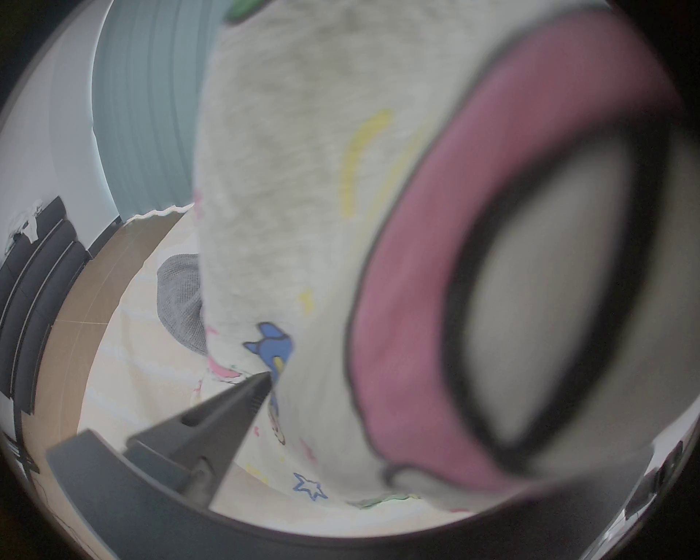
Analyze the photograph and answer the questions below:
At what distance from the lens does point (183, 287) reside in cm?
17.7
